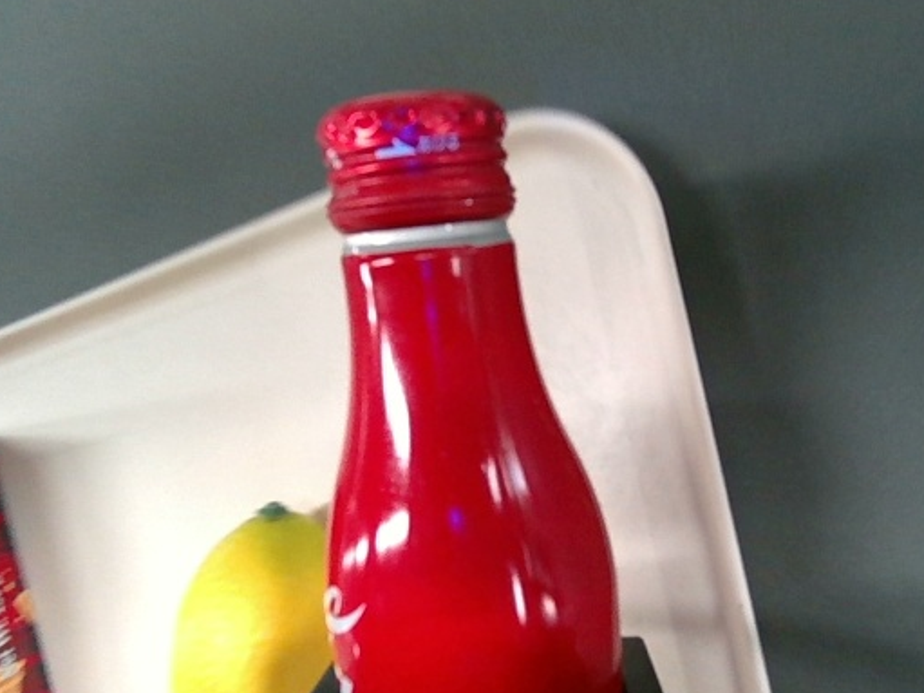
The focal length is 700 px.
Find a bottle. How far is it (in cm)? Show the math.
Pixel: (471, 605)
Endpoints: (337, 483), (585, 473)
Apparent span = √((585 - 337)² + (483 - 473)²) = 248 px
Real span ≈ 3.7 cm
Distance = focal length × real span / apparent span = 700 × 3.7 / 248 = 10.4 cm
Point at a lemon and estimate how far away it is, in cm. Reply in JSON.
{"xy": [254, 650], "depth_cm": 17.0}
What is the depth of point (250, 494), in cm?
23.2
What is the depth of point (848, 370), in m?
0.166
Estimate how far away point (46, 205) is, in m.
0.251
